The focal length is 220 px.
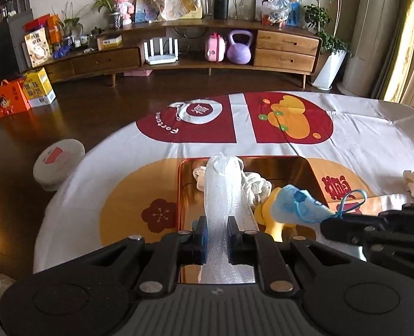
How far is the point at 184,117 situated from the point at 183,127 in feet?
0.11

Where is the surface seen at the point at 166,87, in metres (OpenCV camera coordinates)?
(-0.304, -0.598, 1.578)

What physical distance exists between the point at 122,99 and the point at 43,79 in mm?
778

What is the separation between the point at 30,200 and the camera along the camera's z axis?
90.1cm

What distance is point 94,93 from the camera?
1.56 meters

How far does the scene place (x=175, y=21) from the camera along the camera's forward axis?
4.613ft

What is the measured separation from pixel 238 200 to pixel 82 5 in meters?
2.12

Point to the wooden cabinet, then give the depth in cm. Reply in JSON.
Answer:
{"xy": [189, 45], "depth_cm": 166.0}

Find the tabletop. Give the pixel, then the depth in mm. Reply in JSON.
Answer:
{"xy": [352, 137], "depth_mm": 442}

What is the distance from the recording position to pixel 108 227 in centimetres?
28.8

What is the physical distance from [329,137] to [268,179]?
222mm

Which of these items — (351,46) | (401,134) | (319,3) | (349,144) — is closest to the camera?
(349,144)

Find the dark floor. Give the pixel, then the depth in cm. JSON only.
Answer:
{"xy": [79, 116], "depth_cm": 137.0}

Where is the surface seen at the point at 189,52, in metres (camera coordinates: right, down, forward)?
(-0.150, -0.957, 1.665)

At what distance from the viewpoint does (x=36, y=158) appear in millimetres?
1104

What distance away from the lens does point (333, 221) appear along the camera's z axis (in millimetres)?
143

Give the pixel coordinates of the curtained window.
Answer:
(408, 30)

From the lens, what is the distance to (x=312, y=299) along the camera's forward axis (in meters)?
0.05

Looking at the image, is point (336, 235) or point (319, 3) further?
point (319, 3)

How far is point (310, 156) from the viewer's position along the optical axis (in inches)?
15.47

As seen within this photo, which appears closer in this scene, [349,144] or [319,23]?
[349,144]
